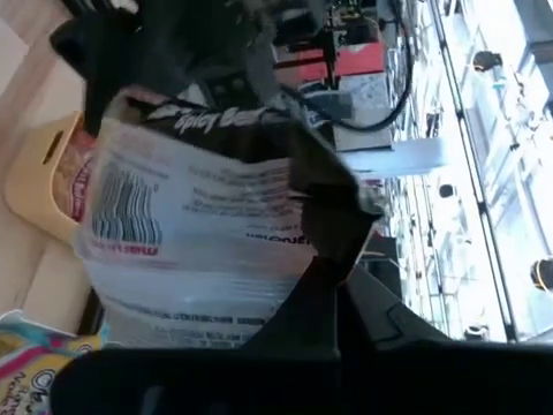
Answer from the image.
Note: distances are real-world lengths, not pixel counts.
**Question:** Checking: how far is pixel 456,136 from pixel 480,148? No need to be exact.
**Answer:** Approximately 0.3m.

**Question:** Please report how much more distance separates the camera from pixel 432,248 than from pixel 10,216. No need to be exact.
**Answer:** Approximately 3.9m.

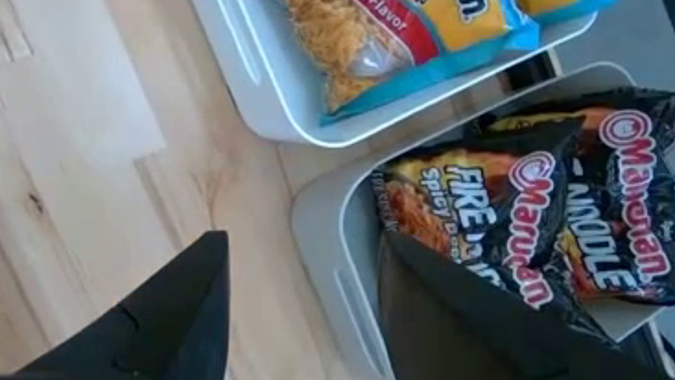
**Question:** Checking: how far is pixel 620,118 from pixel 299,371? No need to be exact.
**Answer:** Approximately 0.2m.

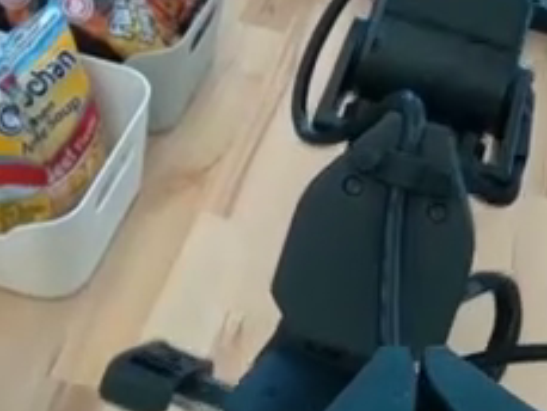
**Question:** Checking: how far is pixel 486,84 from pixel 545,91? No need to be exact.
**Answer:** Approximately 0.4m.

